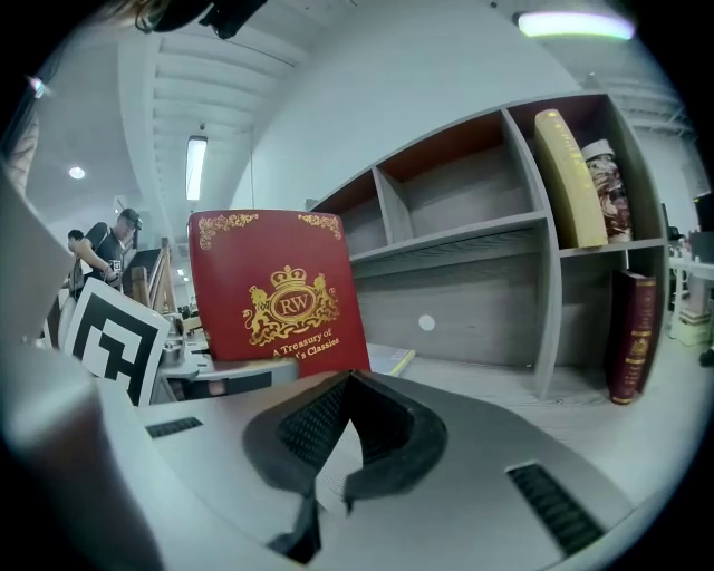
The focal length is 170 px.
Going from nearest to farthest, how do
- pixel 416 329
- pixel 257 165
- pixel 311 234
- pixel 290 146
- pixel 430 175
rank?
pixel 311 234, pixel 430 175, pixel 416 329, pixel 290 146, pixel 257 165

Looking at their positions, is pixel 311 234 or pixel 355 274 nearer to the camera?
pixel 311 234

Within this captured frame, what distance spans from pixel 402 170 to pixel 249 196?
1560 millimetres

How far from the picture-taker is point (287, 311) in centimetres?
16.4

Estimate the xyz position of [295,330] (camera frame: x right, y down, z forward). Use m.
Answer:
(-0.065, 0.046, 0.167)

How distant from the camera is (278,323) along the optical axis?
15.8 cm

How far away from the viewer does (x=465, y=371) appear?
0.371 metres

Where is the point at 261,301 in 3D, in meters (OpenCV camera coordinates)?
(-0.092, 0.015, 0.150)

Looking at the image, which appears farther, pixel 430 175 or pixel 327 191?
pixel 327 191

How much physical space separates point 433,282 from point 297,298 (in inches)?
15.44

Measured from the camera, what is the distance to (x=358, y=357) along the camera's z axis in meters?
0.214

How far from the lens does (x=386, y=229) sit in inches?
14.51

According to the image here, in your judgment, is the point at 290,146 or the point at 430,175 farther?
the point at 290,146

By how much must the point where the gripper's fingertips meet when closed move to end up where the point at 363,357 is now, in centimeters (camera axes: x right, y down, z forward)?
(1.5, 4.3, 11.1)

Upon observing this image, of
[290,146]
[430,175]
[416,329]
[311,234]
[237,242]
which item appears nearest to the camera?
[237,242]

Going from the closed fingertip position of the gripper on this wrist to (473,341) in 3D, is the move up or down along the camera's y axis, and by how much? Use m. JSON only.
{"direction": "down", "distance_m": 0.096}

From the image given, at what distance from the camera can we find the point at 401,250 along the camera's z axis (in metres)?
0.406

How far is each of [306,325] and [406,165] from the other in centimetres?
43.0

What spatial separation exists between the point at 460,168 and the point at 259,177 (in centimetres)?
146.0

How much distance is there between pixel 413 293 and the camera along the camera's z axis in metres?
0.496

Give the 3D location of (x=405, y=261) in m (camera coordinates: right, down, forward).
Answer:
(0.140, -0.072, 0.473)

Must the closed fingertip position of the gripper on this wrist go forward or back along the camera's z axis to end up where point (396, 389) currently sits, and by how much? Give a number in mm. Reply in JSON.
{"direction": "back", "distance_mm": 24}

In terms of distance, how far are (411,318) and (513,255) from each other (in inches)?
13.03

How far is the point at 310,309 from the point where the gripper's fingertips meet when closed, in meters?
0.090

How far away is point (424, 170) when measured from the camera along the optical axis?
383 mm

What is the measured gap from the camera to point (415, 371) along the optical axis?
0.436 metres

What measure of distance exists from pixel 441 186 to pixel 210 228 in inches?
19.23
